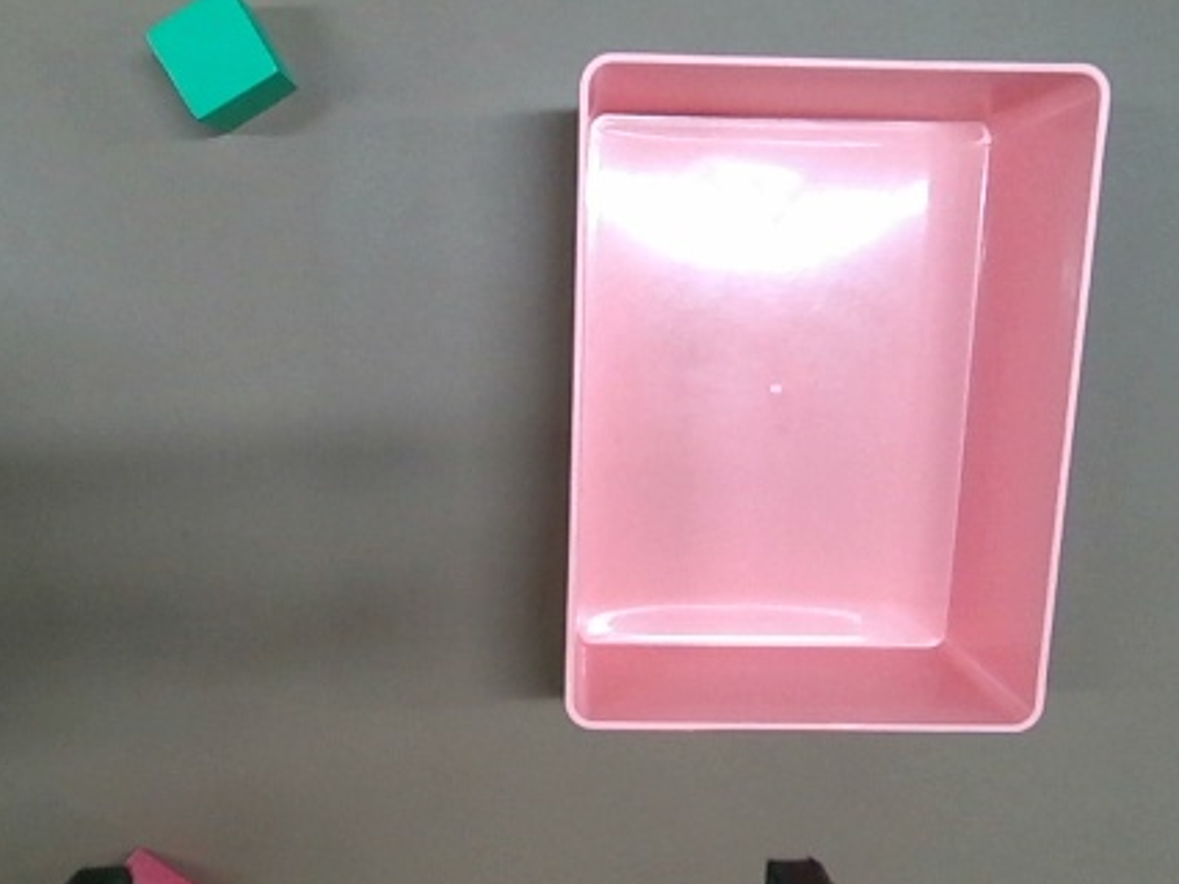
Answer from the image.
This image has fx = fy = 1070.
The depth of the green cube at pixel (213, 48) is 51.5 centimetres.
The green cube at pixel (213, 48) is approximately 5.0 centimetres in width.
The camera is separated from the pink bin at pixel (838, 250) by 59.0 centimetres.
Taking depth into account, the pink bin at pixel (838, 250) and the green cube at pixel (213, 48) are 34.2 centimetres apart.
